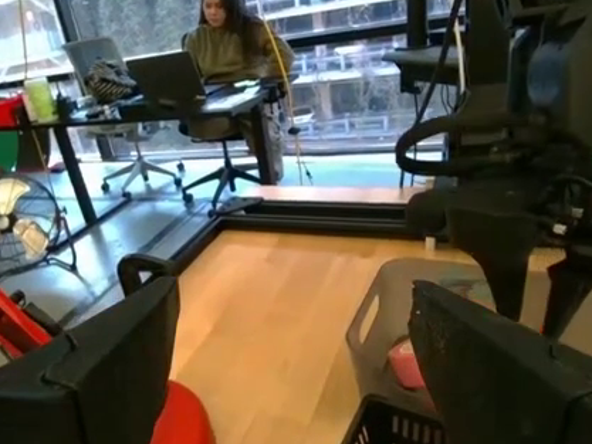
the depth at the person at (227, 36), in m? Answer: 2.388 metres.
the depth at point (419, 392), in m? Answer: 0.367 metres.
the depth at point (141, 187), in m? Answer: 3.547 metres.
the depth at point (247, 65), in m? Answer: 2.407 metres.
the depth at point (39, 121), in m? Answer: 2.329 metres.
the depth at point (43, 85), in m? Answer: 2.293 metres.
